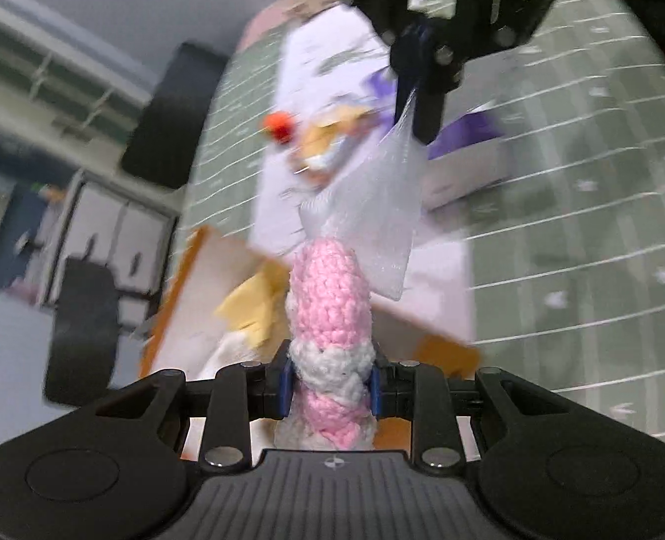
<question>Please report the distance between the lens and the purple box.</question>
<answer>Roughly 0.234 meters.</answer>
